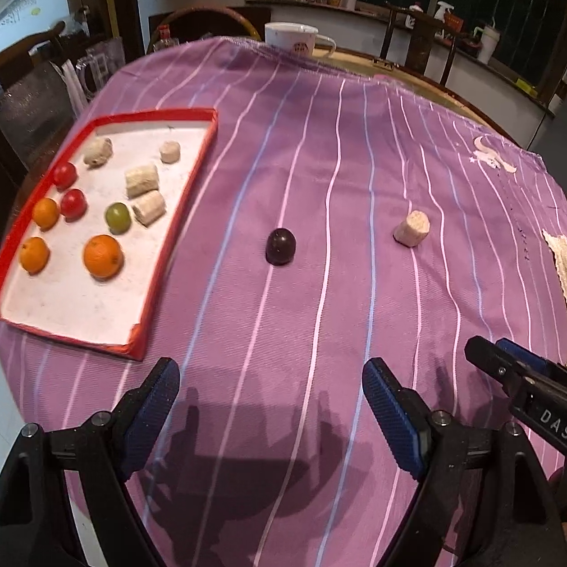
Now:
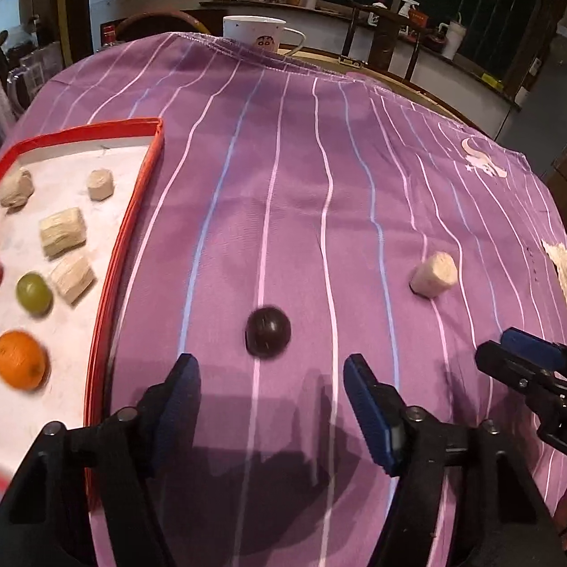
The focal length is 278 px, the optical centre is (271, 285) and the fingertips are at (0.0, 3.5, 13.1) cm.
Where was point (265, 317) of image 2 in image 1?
[279, 233]
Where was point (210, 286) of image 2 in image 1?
[245, 219]
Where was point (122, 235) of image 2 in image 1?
[188, 185]
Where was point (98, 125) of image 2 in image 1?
[166, 111]
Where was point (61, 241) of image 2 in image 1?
[141, 185]
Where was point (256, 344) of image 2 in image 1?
[271, 250]
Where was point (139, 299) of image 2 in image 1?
[196, 224]
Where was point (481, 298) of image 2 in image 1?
[461, 259]
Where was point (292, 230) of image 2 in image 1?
[307, 190]
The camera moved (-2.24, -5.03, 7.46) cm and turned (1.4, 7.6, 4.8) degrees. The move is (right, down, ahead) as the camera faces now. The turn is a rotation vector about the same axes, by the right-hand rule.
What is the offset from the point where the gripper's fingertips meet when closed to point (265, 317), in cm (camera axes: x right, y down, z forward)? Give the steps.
Match in image 1: (279, 233)
Lens distortion: small
With the camera's turn undone = (279, 233) rotated by (-1.4, -7.6, -4.8) degrees = (238, 241)
Parallax in y = 241 - 317 = -76 px
Pixels from centre = 241 - 285 = -44 px
Depth = (focal length * move down - pixels from centre * move ahead) / parallax = (278 * (-5.03) - (-44) * 7.46) / (-76) = (-1398.34 - (-328.24)) / (-76) = -1070.1 / (-76) = 14.1 cm
Right of the camera = (x - centre x) * depth / focal length = (265 - 271) * 14.1 / 278 = -0.3 cm
Down from the camera = (y - centre y) * depth / focal length = (317 - 285) * 14.1 / 278 = 1.6 cm
Offset = (right, down, depth) - fingertips = (-0.3, 1.6, 14.1) - (0.0, 3.5, 13.1) = (-0.3, -1.9, 1.0) cm
If I closed now, would that point be between the fingertips? no
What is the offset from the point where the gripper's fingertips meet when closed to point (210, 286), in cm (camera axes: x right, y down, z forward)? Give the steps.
Match in image 1: (245, 219)
Lens distortion: small
With the camera's turn undone = (245, 219) rotated by (-1.4, -7.6, -4.8) degrees = (202, 229)
Parallax in y = 229 - 286 = -57 px
Pixels from centre = 229 - 285 = -56 px
Depth = (focal length * move down - pixels from centre * move ahead) / parallax = (278 * (-5.03) - (-56) * 7.46) / (-57) = (-1398.34 - (-417.76)) / (-57) = -980.58 / (-57) = 17.2 cm
Right of the camera = (x - centre x) * depth / focal length = (210 - 271) * 17.2 / 278 = -3.8 cm
Down from the camera = (y - centre y) * depth / focal length = (286 - 285) * 17.2 / 278 = 0.1 cm
Offset = (right, down, depth) - fingertips = (-3.8, 0.1, 17.2) - (0.0, 3.5, 13.1) = (-3.8, -3.4, 4.1) cm
If I closed now, would that point be between the fingertips? no
